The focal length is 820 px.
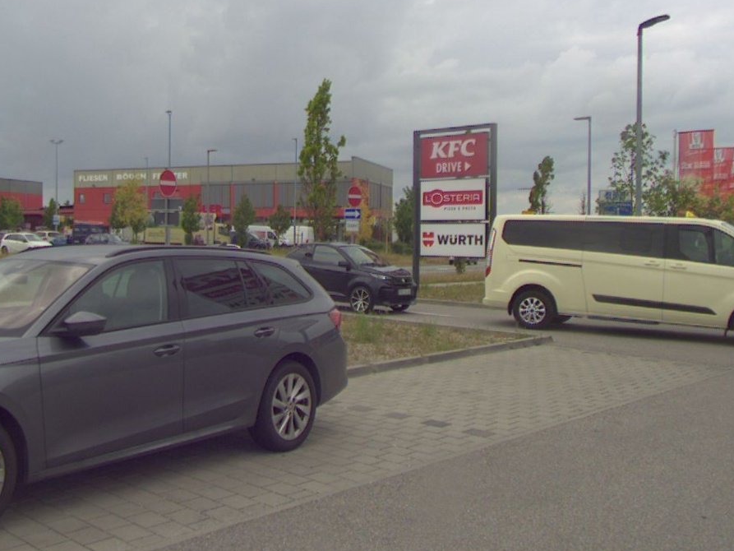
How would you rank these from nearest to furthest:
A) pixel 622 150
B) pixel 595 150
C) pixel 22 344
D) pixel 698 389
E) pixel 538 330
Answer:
pixel 22 344 < pixel 698 389 < pixel 538 330 < pixel 622 150 < pixel 595 150

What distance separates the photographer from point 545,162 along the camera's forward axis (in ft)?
158

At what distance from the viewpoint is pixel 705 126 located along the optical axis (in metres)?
36.8

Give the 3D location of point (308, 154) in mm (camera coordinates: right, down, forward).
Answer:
(-2072, -4122, 28971)

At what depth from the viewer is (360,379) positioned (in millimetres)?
9144

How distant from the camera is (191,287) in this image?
5257 millimetres

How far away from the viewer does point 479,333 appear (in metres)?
13.7

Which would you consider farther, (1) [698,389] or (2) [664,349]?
(2) [664,349]

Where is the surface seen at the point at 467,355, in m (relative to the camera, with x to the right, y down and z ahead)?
(1.26, 1.01, 11.28)

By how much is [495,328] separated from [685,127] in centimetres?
2688

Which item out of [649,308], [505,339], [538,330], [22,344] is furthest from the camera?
[649,308]

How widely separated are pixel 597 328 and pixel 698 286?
5.80 feet

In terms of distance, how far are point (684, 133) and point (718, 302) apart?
25069 millimetres

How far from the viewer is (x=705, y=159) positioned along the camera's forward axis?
122 ft

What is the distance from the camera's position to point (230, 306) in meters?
5.57

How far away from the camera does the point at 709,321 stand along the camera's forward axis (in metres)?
14.3

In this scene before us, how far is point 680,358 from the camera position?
1205 cm

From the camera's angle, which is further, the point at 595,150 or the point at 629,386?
the point at 595,150

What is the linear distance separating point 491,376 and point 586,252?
228 inches

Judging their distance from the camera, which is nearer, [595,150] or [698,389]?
[698,389]

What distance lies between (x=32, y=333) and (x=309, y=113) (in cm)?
2565

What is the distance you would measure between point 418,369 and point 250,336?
4647 mm

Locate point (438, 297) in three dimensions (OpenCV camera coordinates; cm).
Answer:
(165, 50, 2071)
